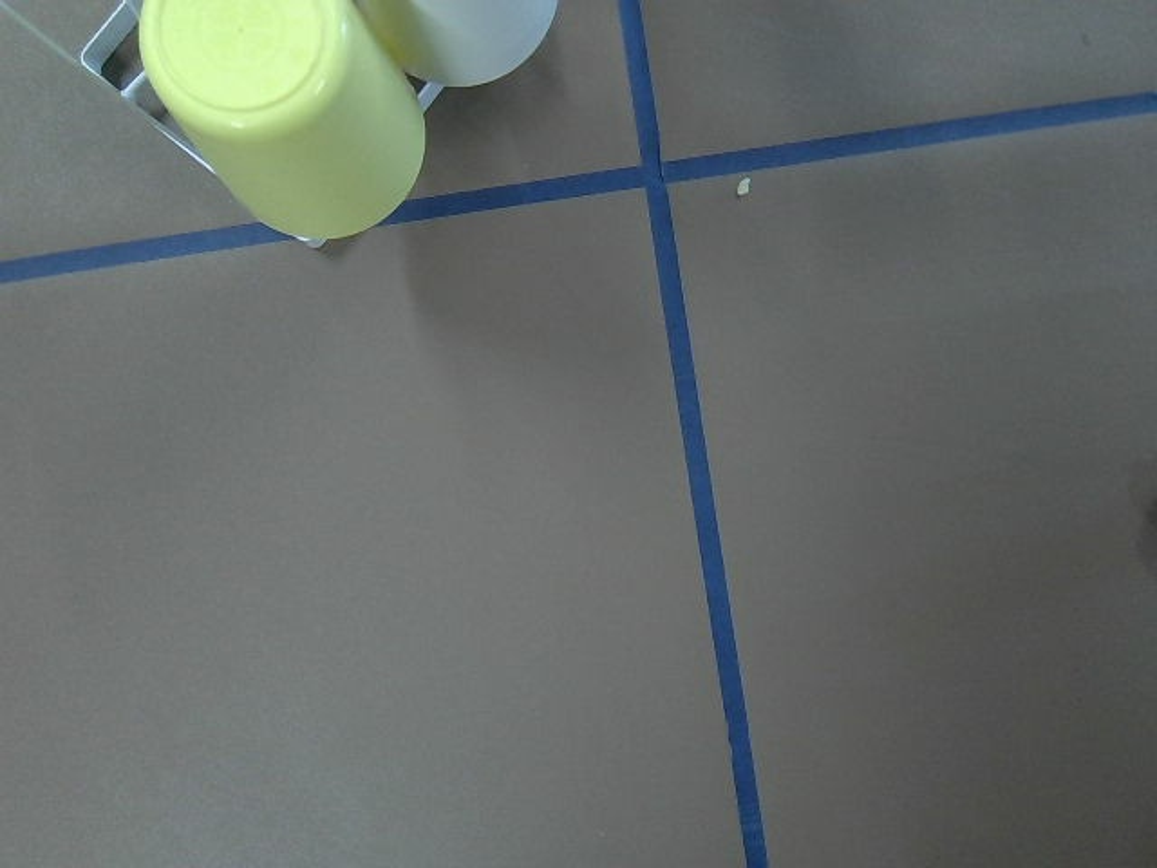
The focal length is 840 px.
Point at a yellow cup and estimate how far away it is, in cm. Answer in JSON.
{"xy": [282, 89], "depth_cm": 22.3}
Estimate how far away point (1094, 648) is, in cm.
38.4
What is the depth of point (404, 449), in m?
0.383
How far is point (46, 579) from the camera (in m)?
0.383
